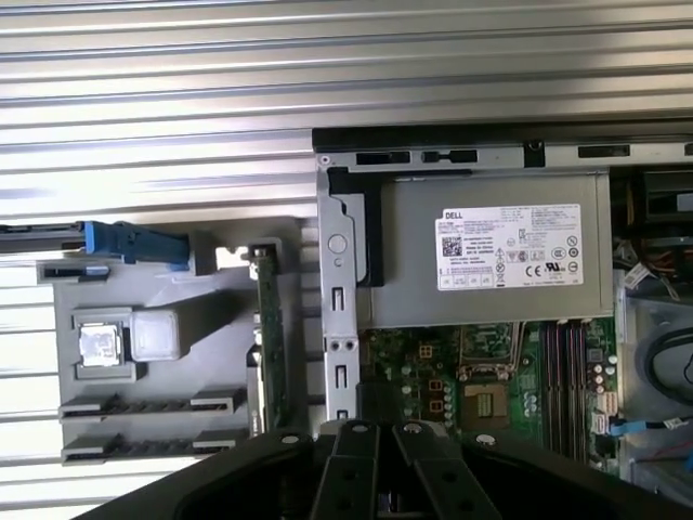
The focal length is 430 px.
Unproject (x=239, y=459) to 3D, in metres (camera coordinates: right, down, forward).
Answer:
(-0.024, 0.044, 0.096)

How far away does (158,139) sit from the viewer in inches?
14.74

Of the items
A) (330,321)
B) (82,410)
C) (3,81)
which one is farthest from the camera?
(3,81)

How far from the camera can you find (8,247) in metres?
0.222

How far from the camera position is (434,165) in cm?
21.3

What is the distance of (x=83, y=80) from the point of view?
1.225 feet

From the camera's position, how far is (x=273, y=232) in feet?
1.219

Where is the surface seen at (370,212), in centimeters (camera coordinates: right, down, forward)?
(1.2, -2.6, 21.1)

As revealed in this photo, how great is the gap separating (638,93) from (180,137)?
408 mm

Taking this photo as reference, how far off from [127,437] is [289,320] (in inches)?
6.87

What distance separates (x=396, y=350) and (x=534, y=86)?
26.2 cm

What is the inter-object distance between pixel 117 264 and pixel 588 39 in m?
0.459

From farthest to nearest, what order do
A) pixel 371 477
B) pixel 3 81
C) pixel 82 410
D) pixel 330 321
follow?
pixel 3 81
pixel 82 410
pixel 330 321
pixel 371 477

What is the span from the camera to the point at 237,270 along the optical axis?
36.9cm

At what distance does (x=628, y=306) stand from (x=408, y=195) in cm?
27.2

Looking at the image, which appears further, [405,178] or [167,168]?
[167,168]

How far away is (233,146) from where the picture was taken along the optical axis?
0.375 metres

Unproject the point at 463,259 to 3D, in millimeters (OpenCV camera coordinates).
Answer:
(61, -3, 224)

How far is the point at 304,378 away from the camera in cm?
37.6

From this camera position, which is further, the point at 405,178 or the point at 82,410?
the point at 82,410

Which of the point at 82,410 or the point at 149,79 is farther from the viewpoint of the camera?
the point at 149,79

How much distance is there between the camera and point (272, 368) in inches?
12.37

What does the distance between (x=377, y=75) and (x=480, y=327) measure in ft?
0.778
